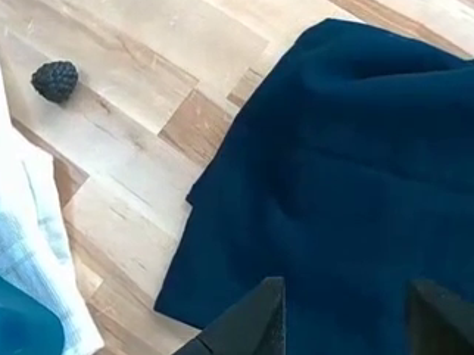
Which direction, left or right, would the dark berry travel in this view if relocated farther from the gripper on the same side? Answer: left
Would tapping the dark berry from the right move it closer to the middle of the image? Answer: no
